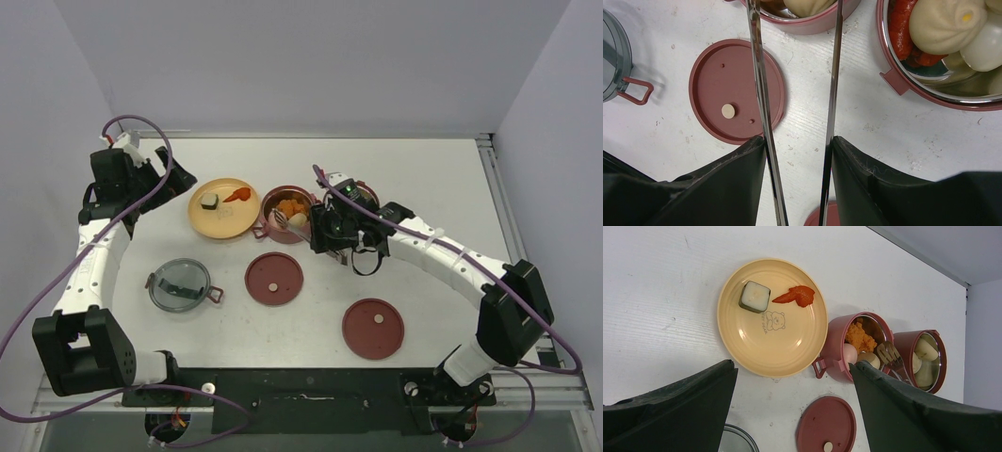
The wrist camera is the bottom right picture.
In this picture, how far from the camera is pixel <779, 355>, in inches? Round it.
The depth is 14 inches.

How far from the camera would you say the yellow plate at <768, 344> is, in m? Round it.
Roughly 0.35 meters from the viewpoint.

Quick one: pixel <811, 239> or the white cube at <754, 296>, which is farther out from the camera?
My answer is pixel <811, 239>.

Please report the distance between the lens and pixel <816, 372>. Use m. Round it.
0.38 meters or so.

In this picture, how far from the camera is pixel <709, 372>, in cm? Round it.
The camera is 11 centimeters from pixel <709, 372>.

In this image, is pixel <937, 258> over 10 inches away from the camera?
yes

